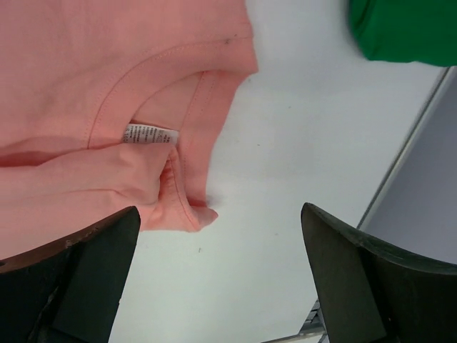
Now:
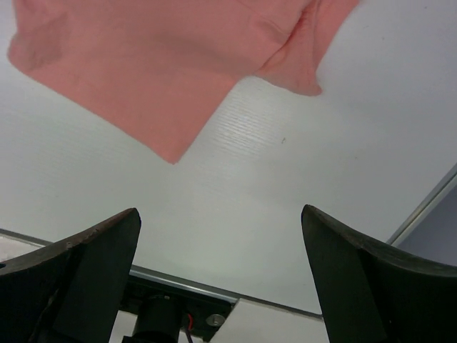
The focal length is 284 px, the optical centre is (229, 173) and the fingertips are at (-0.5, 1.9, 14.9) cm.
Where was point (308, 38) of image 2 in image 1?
[179, 192]
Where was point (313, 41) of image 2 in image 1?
[184, 192]
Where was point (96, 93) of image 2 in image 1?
out of view
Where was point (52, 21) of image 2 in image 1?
out of view
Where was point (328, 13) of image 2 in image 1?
[192, 149]
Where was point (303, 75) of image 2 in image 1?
[187, 223]
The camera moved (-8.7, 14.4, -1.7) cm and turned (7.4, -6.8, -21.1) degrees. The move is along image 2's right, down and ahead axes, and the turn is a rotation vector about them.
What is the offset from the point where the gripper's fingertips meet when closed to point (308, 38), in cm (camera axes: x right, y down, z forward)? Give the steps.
Match in image 1: (179, 192)
Lens distortion: small
With the camera's turn undone = (179, 192) rotated by (-7.4, 6.8, 21.1) degrees = (202, 215)
Shift in y = 215 - 38 = 177 px
Pixels from centre = 215 - 173 = 42 px
Depth = (focal length * move down - pixels from centre * move ahead) / shift = (284 * 14.4 - 42 * (-1.7)) / 177 = (4089.6 - (-71.4)) / 177 = 4161 / 177 = 23.5 cm
Right of the camera = (x - centre x) * depth / focal length = (308 - 229) * 23.5 / 284 = 6.5 cm
Down from the camera = (y - centre y) * depth / focal length = (38 - 173) * 23.5 / 284 = -11.2 cm
From the fingertips = (right, down, depth) - fingertips = (6.5, -11.2, 23.5) - (-0.5, 1.9, 14.9) = (7.0, -13.1, 8.6) cm
If I closed now, would that point be between the fingertips? no
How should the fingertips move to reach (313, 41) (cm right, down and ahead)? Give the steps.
Match in image 1: (184, 192)
Lens distortion: small
With the camera's turn undone = (184, 192) rotated by (-7.4, 6.8, 21.1) degrees = (206, 217)
Shift in y = 217 - 41 = 176 px
Pixels from centre = 217 - 173 = 44 px
Depth = (focal length * move down - pixels from centre * move ahead) / shift = (284 * 14.4 - 44 * (-1.7)) / 176 = (4089.6 - (-74.8)) / 176 = 4164.4 / 176 = 23.7 cm
Right of the camera = (x - centre x) * depth / focal length = (313 - 229) * 23.7 / 284 = 7.0 cm
Down from the camera = (y - centre y) * depth / focal length = (41 - 173) * 23.7 / 284 = -11.0 cm
From the fingertips = (right, down, depth) - fingertips = (7.0, -11.0, 23.7) - (-0.5, 1.9, 14.9) = (7.5, -12.9, 8.8) cm
If I closed now, would that point be between the fingertips? no
